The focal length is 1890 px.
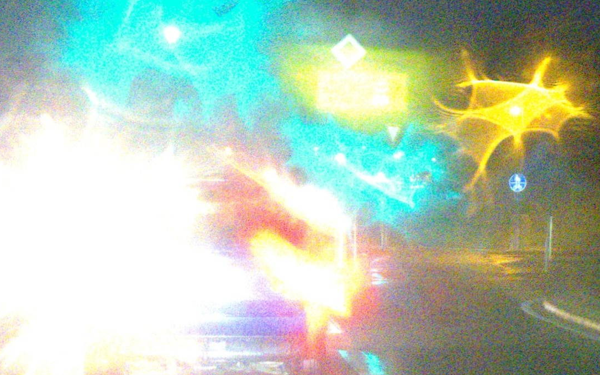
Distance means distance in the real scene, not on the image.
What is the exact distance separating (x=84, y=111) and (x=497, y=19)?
31376 millimetres

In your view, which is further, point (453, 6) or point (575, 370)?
point (453, 6)

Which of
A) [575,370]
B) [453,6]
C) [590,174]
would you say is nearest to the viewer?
[575,370]

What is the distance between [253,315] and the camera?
12972 millimetres

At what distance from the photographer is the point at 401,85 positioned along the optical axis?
43.9 metres

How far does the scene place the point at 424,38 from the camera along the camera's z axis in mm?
43822

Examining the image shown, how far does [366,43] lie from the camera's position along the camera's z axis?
44.0 meters

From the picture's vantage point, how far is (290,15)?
4388 cm

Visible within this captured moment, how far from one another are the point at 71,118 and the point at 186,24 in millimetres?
30975

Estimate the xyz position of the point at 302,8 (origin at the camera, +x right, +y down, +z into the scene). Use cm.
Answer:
(5, -411, 4388)

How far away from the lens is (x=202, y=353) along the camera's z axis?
12.9 metres

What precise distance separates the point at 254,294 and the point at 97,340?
112 centimetres

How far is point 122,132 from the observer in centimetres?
1312

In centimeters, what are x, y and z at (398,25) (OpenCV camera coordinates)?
(227, -370, 4384)

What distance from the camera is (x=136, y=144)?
12913 millimetres

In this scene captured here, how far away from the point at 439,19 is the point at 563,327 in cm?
2061

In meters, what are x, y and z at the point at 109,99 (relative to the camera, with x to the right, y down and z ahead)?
(-1.32, -0.61, 13.04)

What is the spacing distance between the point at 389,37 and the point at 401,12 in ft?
2.04

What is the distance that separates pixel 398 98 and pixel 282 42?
298 cm

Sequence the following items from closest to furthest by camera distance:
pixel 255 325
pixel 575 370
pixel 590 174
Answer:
pixel 255 325
pixel 575 370
pixel 590 174

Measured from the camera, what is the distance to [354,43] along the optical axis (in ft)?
144

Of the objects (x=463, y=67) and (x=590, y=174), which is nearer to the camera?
(x=463, y=67)

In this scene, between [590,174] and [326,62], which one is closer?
[326,62]
